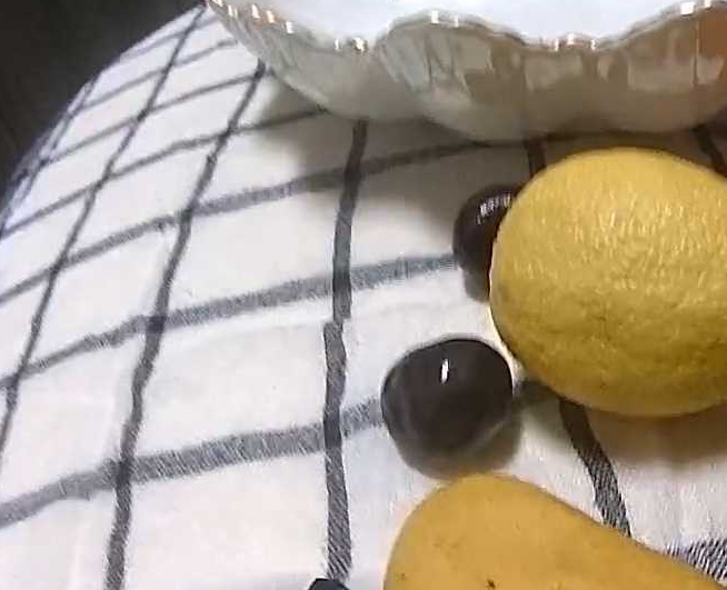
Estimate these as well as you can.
Question: What's the depth of the spot at column 488, row 415 in this frame? Answer in a sentence.
Answer: As far as I can tell, the spot at column 488, row 415 is 13.3 centimetres from the camera.

Question: camera to the spot at column 459, row 82 distance pls
Answer in a sentence.
Answer: From the lens, the spot at column 459, row 82 is about 16.6 centimetres away.

Question: What margin of depth does the spot at column 180, row 46 have over the spot at column 372, row 259? Answer in a sentence.
Answer: How much farther the spot at column 180, row 46 is than the spot at column 372, row 259 from the camera: 18.7 centimetres.

Question: what depth is the spot at column 67, row 433 at
Answer in a sentence.
Answer: The range from the camera to the spot at column 67, row 433 is 18.8 centimetres.

Question: Tell me the distance from the viewpoint to the spot at column 640, row 507. Answer in a sentence.
Answer: The camera depth at the spot at column 640, row 507 is 12.4 centimetres.

Question: Can you tell how far the spot at column 93, row 30 is from the camera? Answer in a sentence.
Answer: The camera sees the spot at column 93, row 30 at a depth of 90.1 centimetres.

